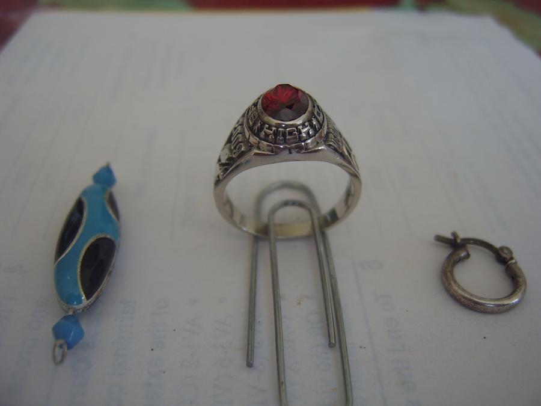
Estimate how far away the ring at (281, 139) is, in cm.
7.3
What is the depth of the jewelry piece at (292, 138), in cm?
7.3
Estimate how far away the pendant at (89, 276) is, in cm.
7.7
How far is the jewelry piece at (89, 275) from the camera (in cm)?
7.7
